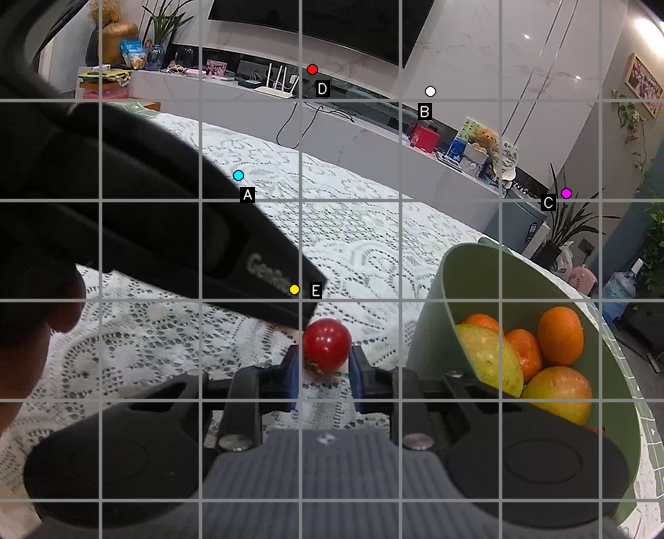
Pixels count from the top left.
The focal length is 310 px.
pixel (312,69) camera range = 152.2 cm
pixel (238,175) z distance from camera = 34.5 cm
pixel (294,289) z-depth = 7.8 cm
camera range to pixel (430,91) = 148.9 cm
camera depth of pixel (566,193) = 154.6 cm
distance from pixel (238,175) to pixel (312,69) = 161.9 cm
